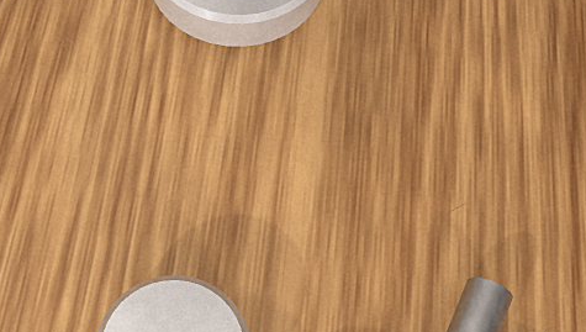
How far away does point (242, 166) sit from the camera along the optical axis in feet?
1.712

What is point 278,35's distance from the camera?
0.555m

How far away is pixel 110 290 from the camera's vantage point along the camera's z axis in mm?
481

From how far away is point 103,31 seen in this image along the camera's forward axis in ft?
1.818

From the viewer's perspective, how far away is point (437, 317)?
0.493m

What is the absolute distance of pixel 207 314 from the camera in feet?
1.462

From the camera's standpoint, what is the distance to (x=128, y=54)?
0.548 metres
